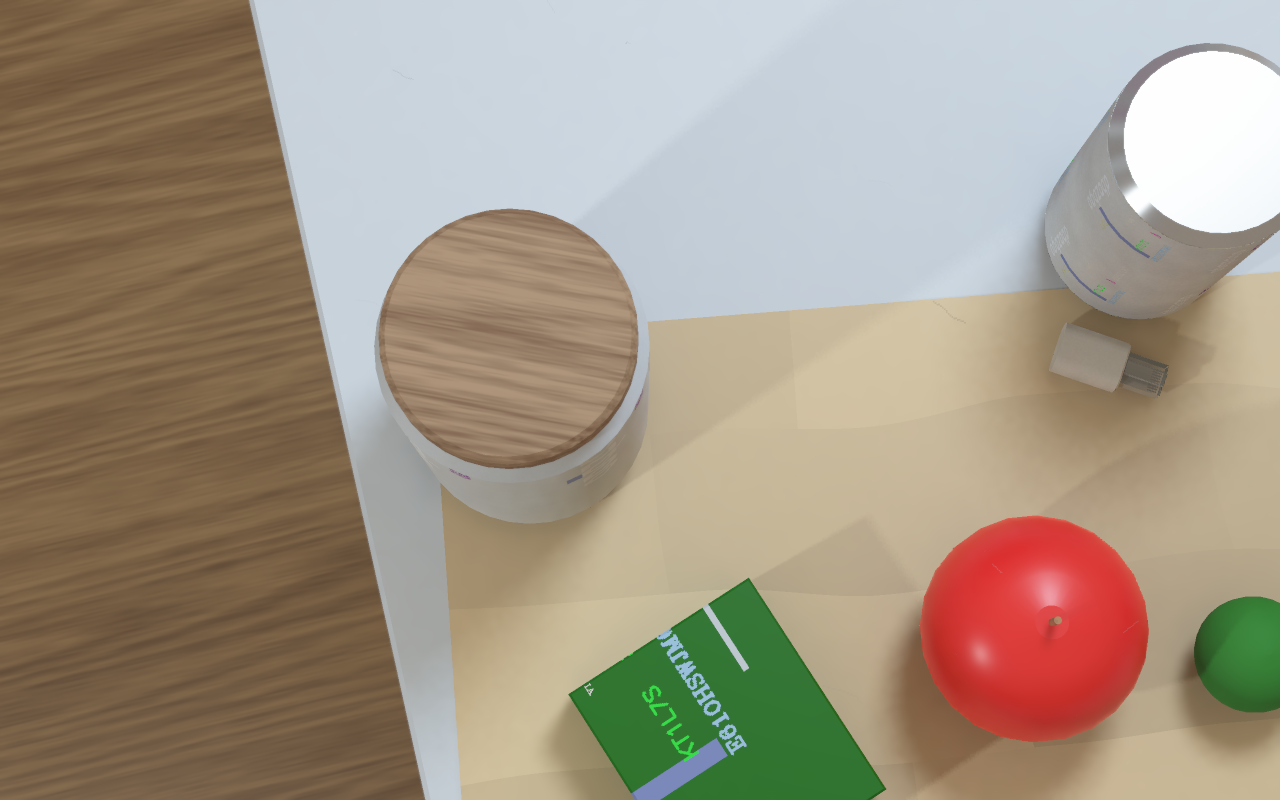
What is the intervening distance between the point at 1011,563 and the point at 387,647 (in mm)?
884

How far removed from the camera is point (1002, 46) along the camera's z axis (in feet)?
2.74

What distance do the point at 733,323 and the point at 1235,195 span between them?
0.637ft

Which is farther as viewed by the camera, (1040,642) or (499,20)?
(499,20)

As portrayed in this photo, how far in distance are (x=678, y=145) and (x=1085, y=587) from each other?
8.74 inches

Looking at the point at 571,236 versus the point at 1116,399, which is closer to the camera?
the point at 571,236

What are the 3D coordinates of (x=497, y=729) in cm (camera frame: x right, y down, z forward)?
(-5.0, 11.5, 79.6)

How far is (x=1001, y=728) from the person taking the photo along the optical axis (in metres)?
0.75

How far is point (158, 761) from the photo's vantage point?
1.55m

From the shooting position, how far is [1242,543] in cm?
80.6

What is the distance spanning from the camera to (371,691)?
1561 millimetres

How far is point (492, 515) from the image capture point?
31.26 inches

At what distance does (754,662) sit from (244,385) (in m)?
0.89

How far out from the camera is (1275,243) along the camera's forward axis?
2.703 ft

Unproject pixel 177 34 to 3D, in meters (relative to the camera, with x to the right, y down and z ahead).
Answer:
(-0.333, -0.263, 1.635)

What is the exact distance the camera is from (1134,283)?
2.510ft

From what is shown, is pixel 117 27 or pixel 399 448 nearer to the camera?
pixel 399 448
